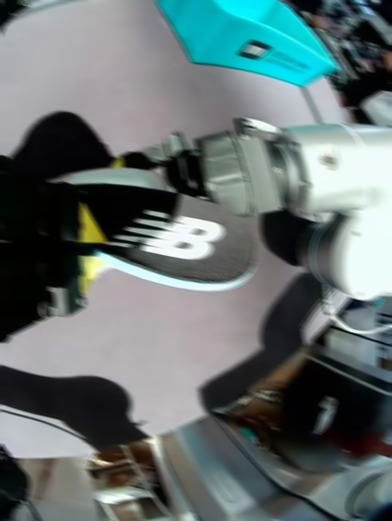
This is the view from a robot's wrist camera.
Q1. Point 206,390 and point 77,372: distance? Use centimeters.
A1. 22.1

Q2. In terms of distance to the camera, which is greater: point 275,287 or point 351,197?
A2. point 275,287

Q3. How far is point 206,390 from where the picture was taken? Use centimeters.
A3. 32.6

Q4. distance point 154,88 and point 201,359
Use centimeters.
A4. 43.7

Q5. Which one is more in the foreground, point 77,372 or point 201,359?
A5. point 77,372

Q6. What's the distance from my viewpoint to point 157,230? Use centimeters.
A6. 10.9

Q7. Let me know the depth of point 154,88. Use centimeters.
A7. 23.7

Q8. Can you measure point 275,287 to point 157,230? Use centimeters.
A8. 31.1

